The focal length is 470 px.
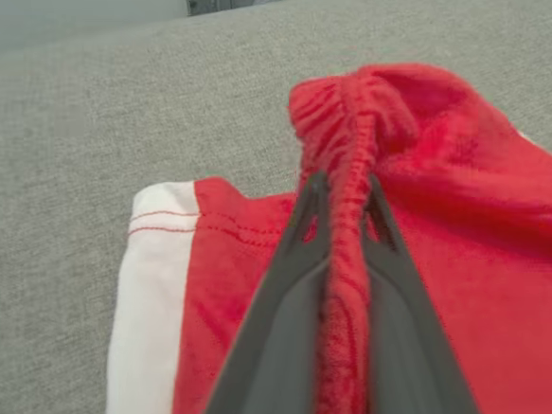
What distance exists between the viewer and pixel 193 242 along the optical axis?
15.4cm

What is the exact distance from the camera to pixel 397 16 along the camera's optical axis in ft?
0.885

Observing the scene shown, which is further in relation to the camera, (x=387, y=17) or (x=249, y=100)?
(x=387, y=17)

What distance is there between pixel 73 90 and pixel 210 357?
0.155 m

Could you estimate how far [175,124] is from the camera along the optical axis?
207 millimetres

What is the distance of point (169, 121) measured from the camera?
207mm

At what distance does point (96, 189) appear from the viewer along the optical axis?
184 millimetres

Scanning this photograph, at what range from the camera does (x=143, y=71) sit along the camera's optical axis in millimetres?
234

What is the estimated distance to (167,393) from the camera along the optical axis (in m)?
0.130

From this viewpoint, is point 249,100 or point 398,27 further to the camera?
point 398,27

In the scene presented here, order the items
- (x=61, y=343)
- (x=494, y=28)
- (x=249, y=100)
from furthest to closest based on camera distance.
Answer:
(x=494, y=28), (x=249, y=100), (x=61, y=343)

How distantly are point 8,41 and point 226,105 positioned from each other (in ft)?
1.395

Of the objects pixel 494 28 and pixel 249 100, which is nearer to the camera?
pixel 249 100

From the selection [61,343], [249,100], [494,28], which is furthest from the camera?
[494,28]

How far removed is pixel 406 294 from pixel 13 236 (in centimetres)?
15.0

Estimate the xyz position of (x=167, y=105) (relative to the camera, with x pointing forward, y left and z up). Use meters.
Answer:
(0.216, 0.049, 0.047)

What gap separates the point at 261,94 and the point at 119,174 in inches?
2.91

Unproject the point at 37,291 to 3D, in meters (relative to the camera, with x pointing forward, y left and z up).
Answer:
(0.159, 0.075, -0.026)

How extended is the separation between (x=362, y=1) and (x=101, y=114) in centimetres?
17.8

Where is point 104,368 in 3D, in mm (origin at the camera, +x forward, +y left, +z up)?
(145, 49, -46)

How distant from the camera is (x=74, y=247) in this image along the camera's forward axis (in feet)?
0.553

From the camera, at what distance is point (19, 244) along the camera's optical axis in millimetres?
170

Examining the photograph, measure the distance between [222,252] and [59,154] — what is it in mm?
91
